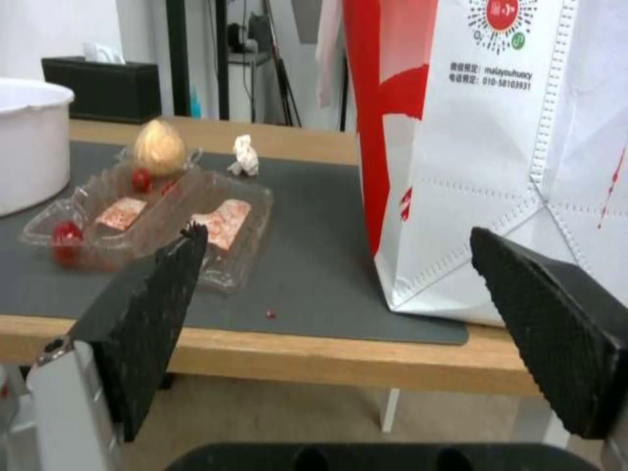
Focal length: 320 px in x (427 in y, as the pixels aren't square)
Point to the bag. (498, 150)
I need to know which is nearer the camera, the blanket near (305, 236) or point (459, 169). Blanket not found
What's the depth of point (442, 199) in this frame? 10.6 inches
